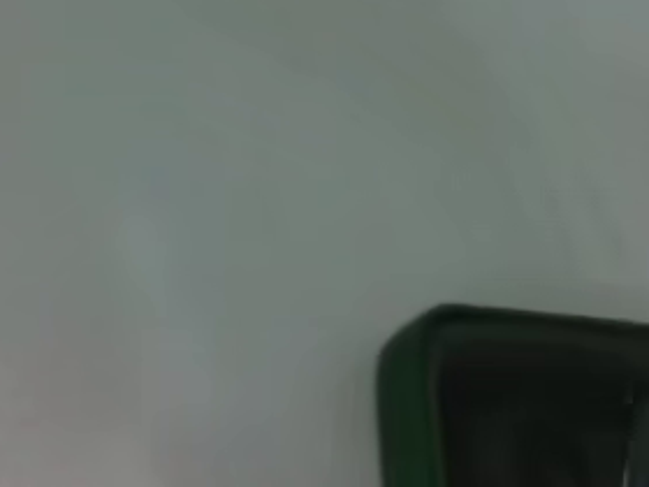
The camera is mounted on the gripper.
Operator: Compared to the surface at (161, 388), how much farther from the lens is the surface at (531, 63) (inches)? Leave out the unit.
Robot: 2.3
Operator: what depth is the surface at (434, 103) at
Report lengths in inches. Leave out the unit.
Robot: 10.8
Operator: how far the surface at (434, 103) from the surface at (552, 147)
Report lengths in inches. Leave out the unit.
Robot: 1.1
Operator: How far does the surface at (552, 147) lie from the point of view of this shot (inches)? Leave out the unit.
Robot: 11.1
